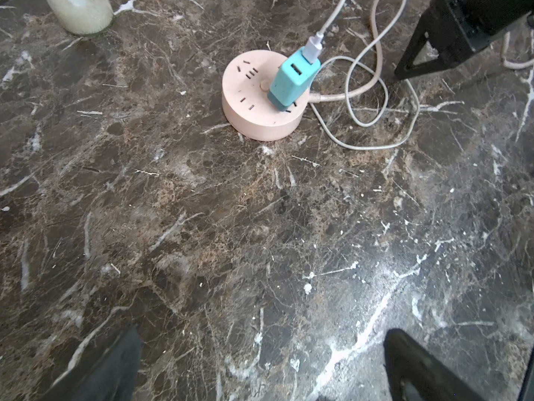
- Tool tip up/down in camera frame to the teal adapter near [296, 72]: up
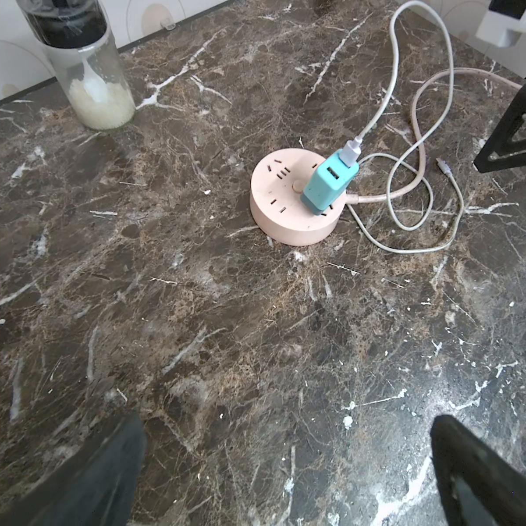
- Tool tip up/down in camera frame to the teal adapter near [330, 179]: up
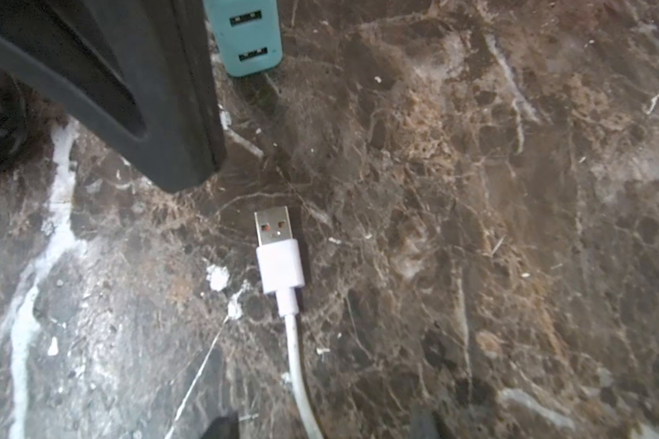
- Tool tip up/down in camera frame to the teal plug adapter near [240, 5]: up
